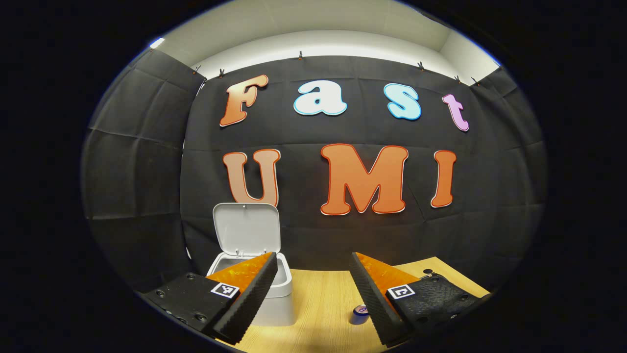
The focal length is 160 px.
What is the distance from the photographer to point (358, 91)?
636mm

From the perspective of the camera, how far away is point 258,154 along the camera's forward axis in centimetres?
69.9

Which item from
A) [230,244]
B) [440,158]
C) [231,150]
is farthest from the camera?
[231,150]

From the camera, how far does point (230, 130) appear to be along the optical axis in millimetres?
731

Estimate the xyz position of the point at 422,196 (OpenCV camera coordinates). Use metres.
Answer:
(0.505, 0.099, 0.590)

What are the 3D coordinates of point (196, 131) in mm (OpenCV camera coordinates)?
(-737, -331, 746)

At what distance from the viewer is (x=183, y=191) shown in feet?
2.39

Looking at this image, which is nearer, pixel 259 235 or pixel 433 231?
pixel 259 235

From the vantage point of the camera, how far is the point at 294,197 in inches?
27.09

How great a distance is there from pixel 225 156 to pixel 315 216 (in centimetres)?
57.9

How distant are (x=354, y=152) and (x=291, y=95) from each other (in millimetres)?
451

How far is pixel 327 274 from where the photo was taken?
0.67 m

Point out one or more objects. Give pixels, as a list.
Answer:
- wooden desktop (318, 304)
- blue pop can (360, 314)
- white garbage bin (274, 289)

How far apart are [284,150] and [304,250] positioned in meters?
0.55

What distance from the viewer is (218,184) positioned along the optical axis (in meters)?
0.74

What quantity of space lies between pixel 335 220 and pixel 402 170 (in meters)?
0.39

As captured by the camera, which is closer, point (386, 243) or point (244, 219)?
point (244, 219)

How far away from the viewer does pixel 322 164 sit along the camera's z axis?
0.67 metres
